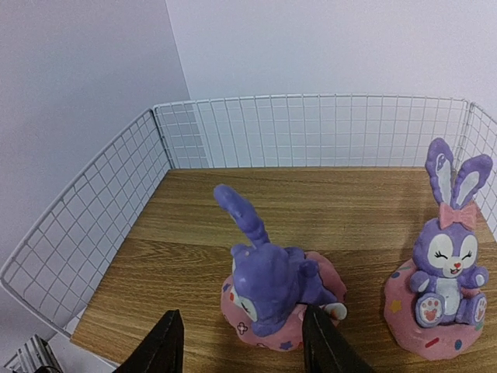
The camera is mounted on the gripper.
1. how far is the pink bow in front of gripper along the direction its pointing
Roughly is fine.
2 cm
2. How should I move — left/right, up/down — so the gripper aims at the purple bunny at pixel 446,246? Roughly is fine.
right 9 cm, up 2 cm
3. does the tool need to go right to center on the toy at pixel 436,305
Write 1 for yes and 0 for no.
1
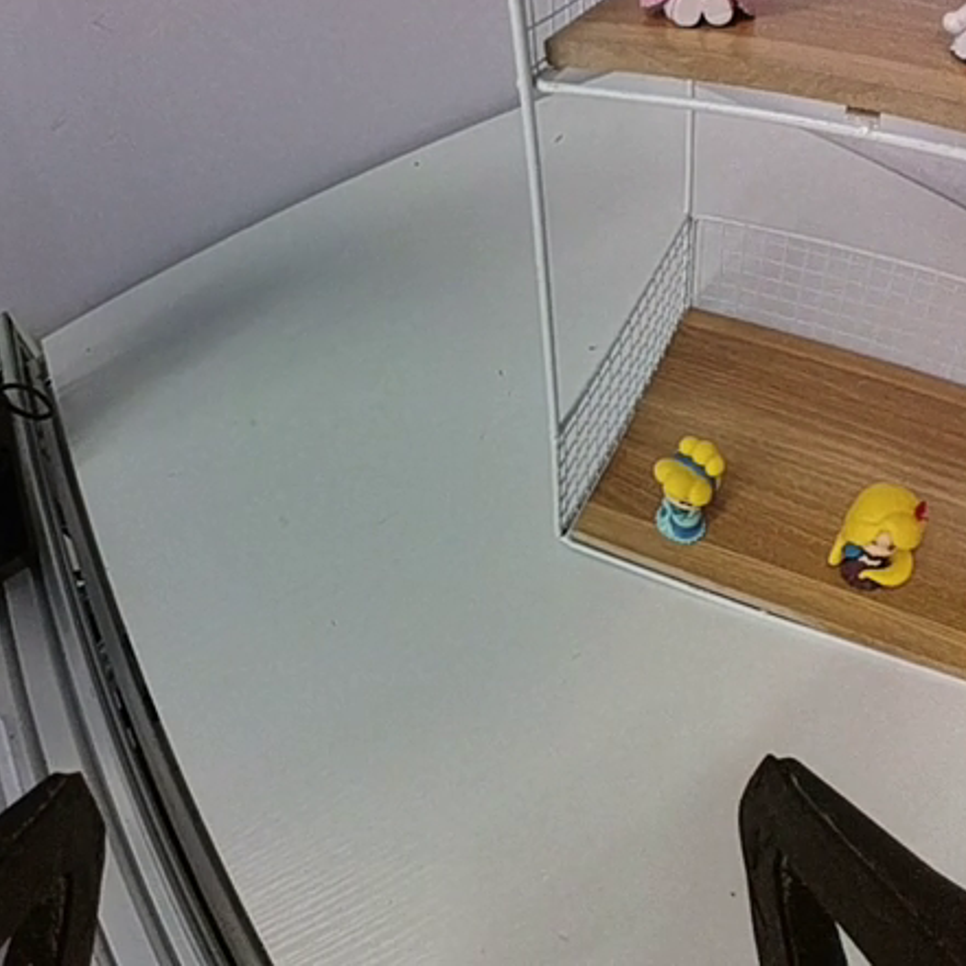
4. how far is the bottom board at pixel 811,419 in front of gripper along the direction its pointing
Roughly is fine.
29 cm
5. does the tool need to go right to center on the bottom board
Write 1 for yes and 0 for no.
1
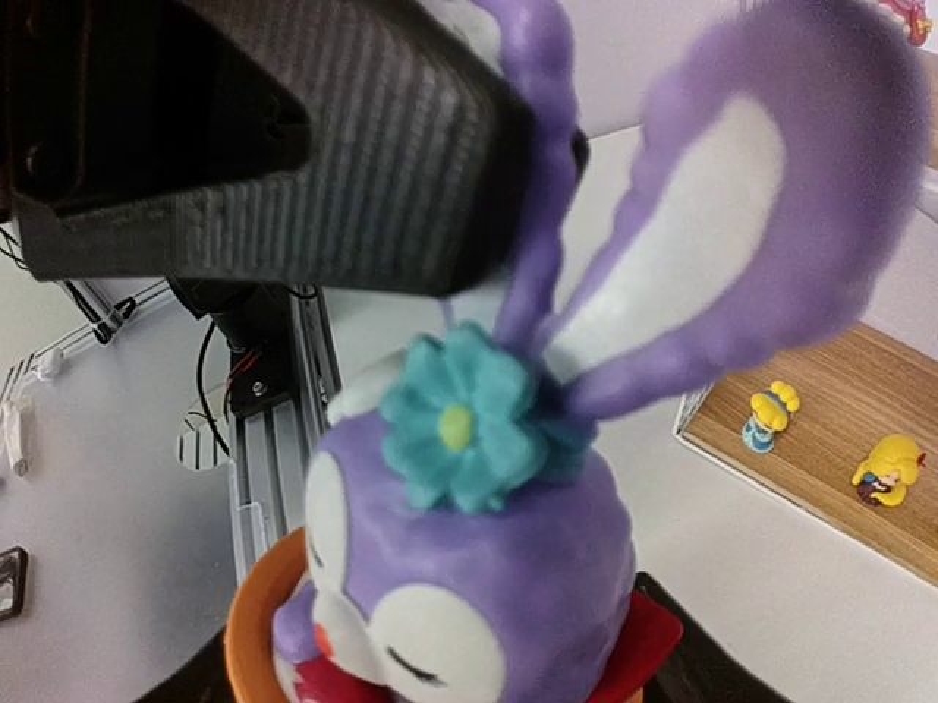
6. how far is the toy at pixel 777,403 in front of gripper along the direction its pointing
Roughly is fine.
17 cm
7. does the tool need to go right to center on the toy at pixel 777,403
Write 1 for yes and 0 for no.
1
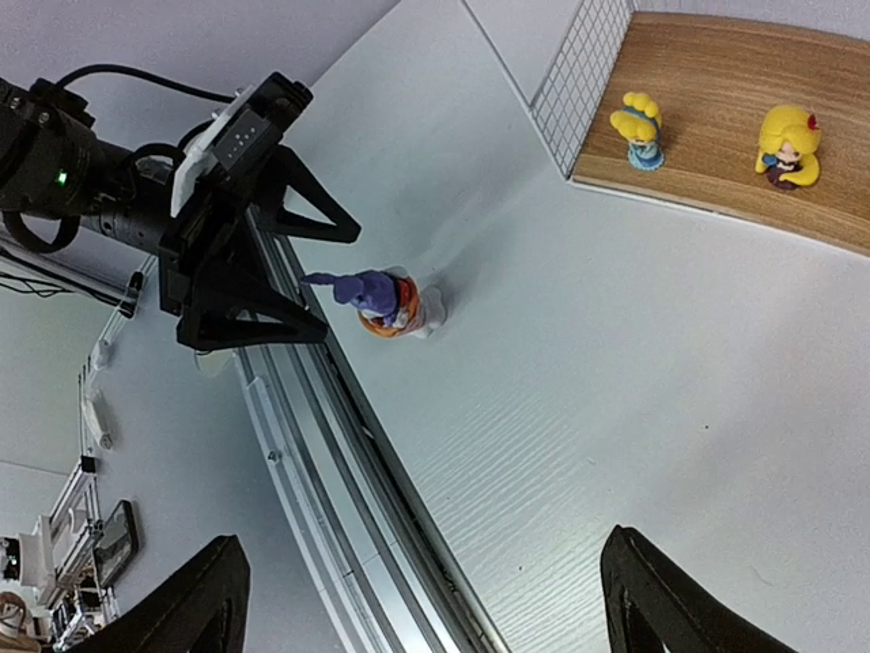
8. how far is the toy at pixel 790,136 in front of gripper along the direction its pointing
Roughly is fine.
14 cm
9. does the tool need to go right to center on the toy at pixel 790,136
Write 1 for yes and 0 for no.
1
